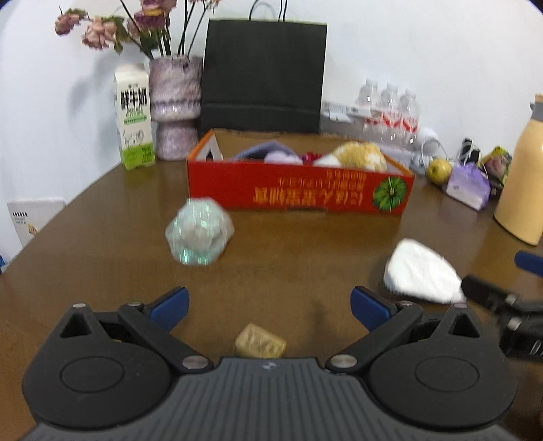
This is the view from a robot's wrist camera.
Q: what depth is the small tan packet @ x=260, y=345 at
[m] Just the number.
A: 0.157
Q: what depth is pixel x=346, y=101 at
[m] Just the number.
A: 0.592
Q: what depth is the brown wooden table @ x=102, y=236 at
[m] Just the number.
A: 0.271
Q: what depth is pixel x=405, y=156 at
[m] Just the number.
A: 0.533
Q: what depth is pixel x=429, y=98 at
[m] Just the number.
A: 0.571
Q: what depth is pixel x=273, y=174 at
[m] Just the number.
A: 0.319
